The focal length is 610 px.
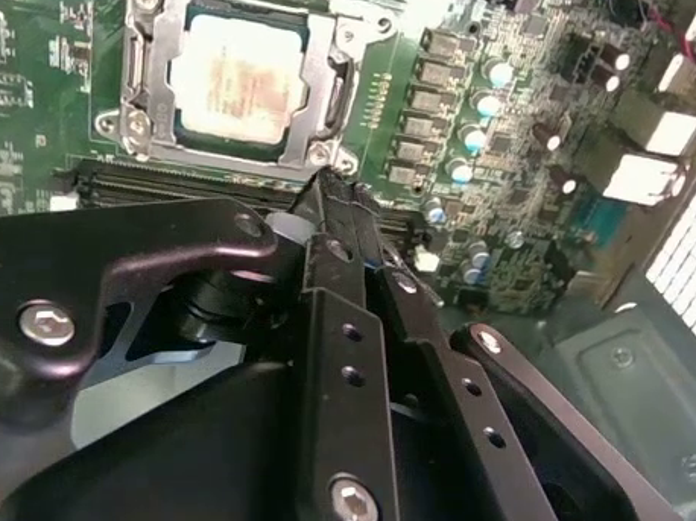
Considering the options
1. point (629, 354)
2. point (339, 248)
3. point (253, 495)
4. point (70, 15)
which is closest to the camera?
point (253, 495)

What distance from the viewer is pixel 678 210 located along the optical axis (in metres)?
0.23

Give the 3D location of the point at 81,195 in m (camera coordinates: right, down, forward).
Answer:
(-0.103, -0.025, 0.224)

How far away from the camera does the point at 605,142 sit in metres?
0.23

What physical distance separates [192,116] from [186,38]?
28 millimetres

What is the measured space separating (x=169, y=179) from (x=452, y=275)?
13.2 cm

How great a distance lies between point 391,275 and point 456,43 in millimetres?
120

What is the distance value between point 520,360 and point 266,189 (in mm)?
147

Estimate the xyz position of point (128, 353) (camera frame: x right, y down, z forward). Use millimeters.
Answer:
(-36, 15, 96)

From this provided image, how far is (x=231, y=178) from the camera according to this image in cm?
23.9

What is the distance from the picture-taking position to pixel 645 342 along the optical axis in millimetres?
225

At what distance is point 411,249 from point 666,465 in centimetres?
11.6

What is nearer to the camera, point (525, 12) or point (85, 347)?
point (85, 347)

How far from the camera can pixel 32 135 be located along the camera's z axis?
0.22m

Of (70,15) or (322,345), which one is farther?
(70,15)

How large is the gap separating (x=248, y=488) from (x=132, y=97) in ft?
0.59

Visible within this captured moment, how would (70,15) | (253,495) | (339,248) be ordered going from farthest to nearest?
(70,15) > (339,248) > (253,495)

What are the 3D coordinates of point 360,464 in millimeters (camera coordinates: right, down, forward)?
(1, 23, 69)

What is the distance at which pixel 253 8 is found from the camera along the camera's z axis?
0.20m

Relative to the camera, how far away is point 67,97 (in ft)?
0.70

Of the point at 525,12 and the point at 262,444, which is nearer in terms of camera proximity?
the point at 262,444

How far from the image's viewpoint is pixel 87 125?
220 mm

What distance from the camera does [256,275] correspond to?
10.8 centimetres
